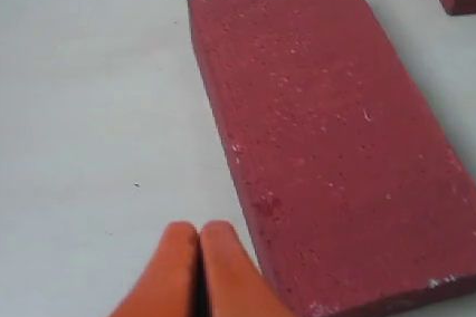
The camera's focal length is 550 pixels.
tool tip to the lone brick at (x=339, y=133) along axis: 0.201 m
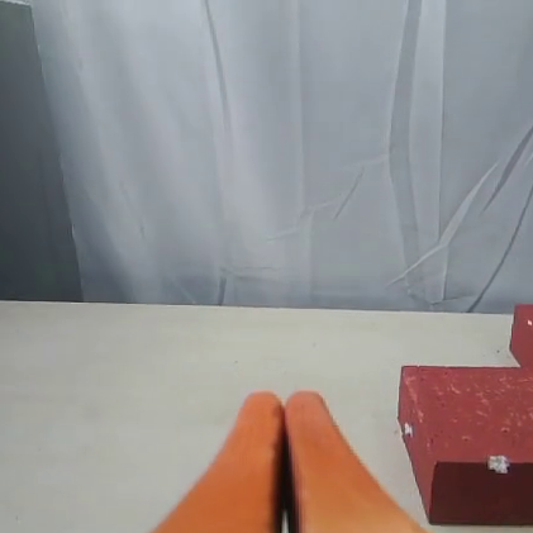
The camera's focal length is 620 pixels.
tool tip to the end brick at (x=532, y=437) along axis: 0.244 m
